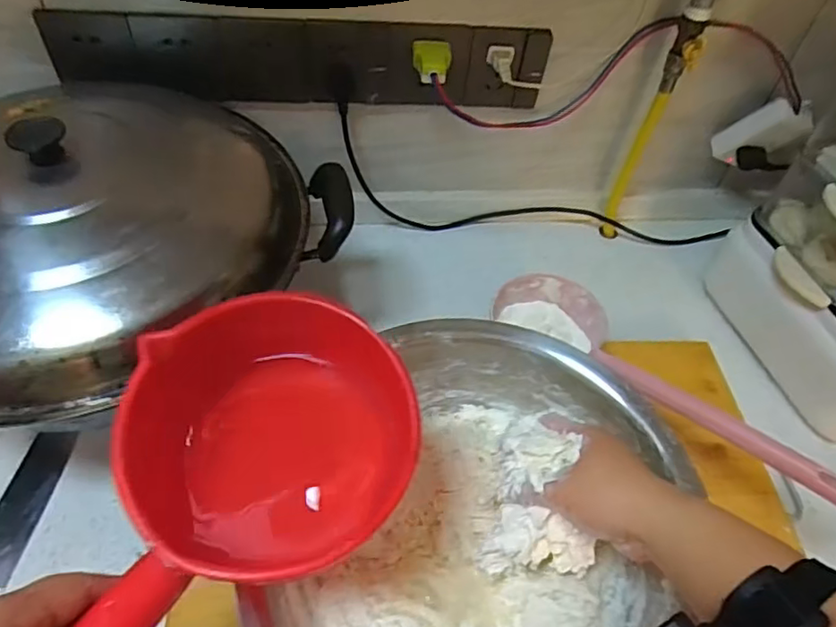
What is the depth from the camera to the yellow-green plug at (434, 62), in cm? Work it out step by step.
Opposite edges: (431, 40), (431, 84)
Actual size parallel to the image plane ≈ 4.6 cm
Size in pixels = 84 - 40 = 44 px
Focal length ≈ 590 px
Distance = focal length * actual size / size in pixels = 590 * 4.6 / 44 = 61.7 cm
